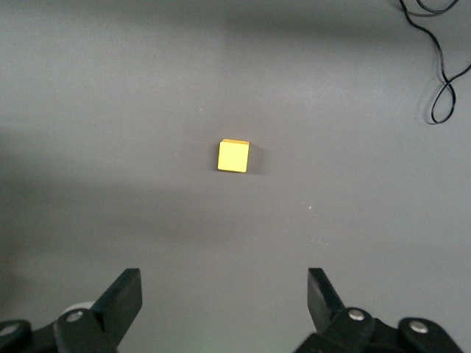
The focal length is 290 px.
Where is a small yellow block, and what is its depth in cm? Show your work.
Location: (232, 150)
Edges: (231, 171), (235, 139)
Size in pixels = sqrt((235 - 231)**2 + (171 - 139)**2) = 32 px
Physical size ~ 5.6 cm
Distance from the camera = focal length * physical size / size in pixels = 290 * 5.6 / 32 = 50.8 cm
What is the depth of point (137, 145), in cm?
55.4
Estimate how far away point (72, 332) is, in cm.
9.6
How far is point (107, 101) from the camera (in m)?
0.539
